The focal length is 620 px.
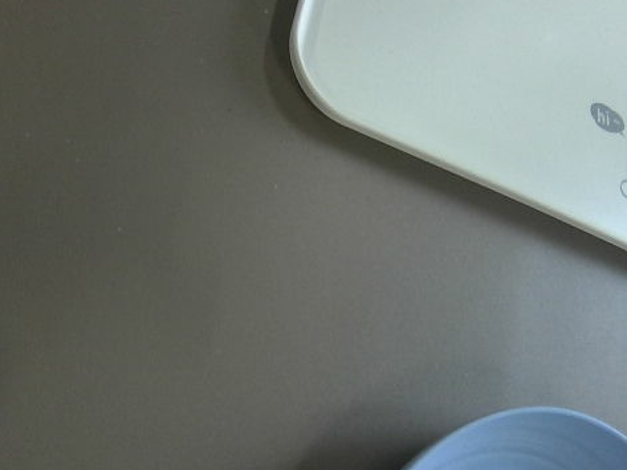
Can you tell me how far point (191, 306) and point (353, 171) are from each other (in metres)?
0.10

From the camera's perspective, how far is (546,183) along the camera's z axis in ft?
1.14

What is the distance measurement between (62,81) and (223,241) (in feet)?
0.29

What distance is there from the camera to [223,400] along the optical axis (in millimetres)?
239

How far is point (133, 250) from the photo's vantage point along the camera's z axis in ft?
0.77

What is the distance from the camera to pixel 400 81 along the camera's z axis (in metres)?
0.31

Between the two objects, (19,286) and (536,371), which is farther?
(536,371)

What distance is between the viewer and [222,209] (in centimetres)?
25.5

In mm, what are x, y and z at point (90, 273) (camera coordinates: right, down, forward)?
(-82, 14, 226)

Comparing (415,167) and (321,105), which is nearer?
(321,105)

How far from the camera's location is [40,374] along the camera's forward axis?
0.694 feet

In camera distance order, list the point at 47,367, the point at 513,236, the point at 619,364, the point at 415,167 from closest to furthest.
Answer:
1. the point at 47,367
2. the point at 415,167
3. the point at 513,236
4. the point at 619,364

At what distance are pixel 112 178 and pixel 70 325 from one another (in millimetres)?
58

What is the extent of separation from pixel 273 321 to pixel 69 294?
0.265 ft

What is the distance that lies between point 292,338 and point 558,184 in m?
0.19

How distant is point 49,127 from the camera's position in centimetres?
23.1

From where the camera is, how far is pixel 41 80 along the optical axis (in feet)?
0.77

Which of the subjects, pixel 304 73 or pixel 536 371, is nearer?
pixel 304 73

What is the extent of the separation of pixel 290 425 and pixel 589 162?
0.797ft

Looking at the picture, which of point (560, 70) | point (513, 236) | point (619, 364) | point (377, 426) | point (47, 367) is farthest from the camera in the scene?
point (560, 70)

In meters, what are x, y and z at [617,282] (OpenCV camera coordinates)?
(0.177, 0.028, 0.363)

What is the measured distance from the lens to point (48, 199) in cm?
22.5

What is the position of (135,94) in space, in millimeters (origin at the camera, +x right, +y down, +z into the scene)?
(-72, -57, 249)
